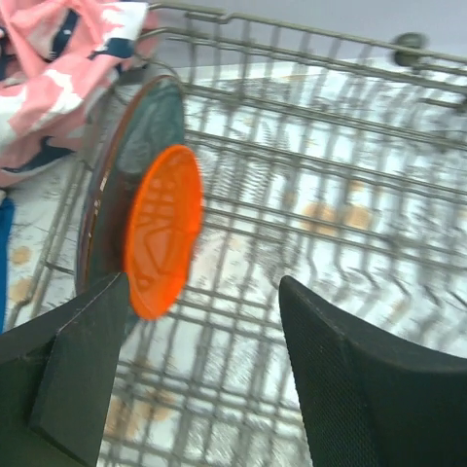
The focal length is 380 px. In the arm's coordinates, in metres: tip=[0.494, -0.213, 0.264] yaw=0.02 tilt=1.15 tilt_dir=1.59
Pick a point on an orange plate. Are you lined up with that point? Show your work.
Orange plate: at (165, 214)
Going straight down, the gripper lands at: (204, 321)
Offset right in the picture ≈ -0.033 m
Offset up in the picture ≈ 0.087 m
Picture right, in the arm's axes = (cos(yaw), sin(yaw)) = (cos(0.02), sin(0.02)) = (1.000, 0.020)
Picture up, in the arm's axes = (-sin(yaw), cos(yaw)) = (-0.020, 1.000)
Move = offset right × picture right + offset up × picture up = -0.033 × (1.000, 0.020) + 0.087 × (-0.020, 1.000) = (-0.035, 0.086) m
New position = tip + move = (0.494, -0.213) + (-0.035, 0.086) = (0.459, -0.127) m
Distance to move = √((-0.035)² + 0.086²) = 0.093 m
Lined up (within 0.02 m)? 0.093 ≥ 0.02, so no
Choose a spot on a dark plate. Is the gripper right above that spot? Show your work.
Dark plate: at (150, 126)
Going straight down, the gripper lands at: (204, 321)
Offset right in the picture ≈ -0.035 m
Offset up in the picture ≈ 0.113 m
Picture right, in the arm's axes = (cos(yaw), sin(yaw)) = (cos(0.02), sin(0.02)) = (1.000, 0.020)
Picture up, in the arm's axes = (-sin(yaw), cos(yaw)) = (-0.020, 1.000)
Move = offset right × picture right + offset up × picture up = -0.035 × (1.000, 0.020) + 0.113 × (-0.020, 1.000) = (-0.037, 0.112) m
New position = tip + move = (0.494, -0.213) + (-0.037, 0.112) = (0.457, -0.101) m
Distance to move = √((-0.037)² + 0.112²) = 0.118 m
Lined up (within 0.02 m)? 0.118 ≥ 0.02, so no
